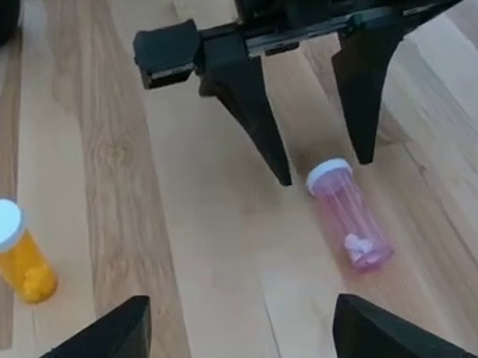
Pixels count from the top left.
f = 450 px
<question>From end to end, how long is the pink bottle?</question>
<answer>6.5 cm</answer>
